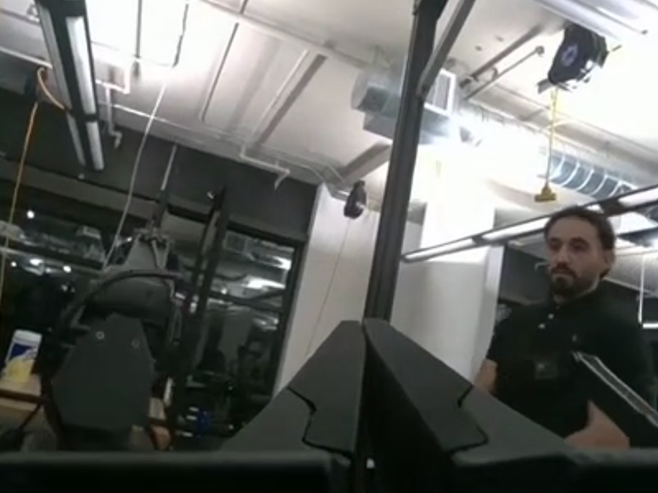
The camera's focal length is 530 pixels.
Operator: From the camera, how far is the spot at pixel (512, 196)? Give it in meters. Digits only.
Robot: 3.789
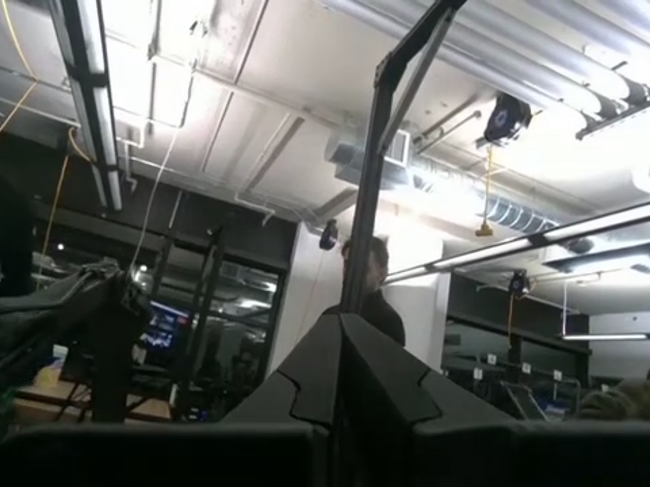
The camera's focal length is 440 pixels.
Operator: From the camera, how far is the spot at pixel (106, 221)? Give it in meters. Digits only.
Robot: 4.335
